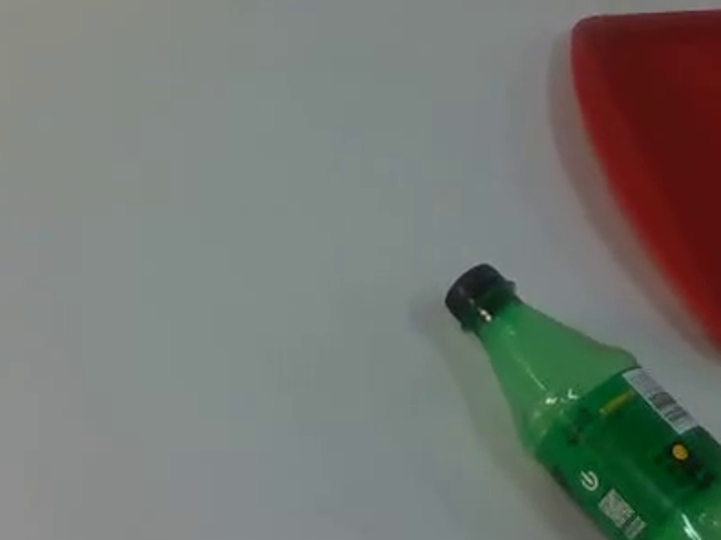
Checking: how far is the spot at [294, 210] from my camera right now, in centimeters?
Maybe 57.4 cm.
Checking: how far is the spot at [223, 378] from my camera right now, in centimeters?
Maybe 50.1 cm.
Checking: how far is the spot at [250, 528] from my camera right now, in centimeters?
Maybe 45.6 cm.
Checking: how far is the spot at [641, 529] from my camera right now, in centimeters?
Maybe 43.9 cm.
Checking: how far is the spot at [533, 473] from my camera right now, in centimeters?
Maybe 49.4 cm.
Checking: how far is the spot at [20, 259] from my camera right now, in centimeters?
Maybe 52.7 cm.
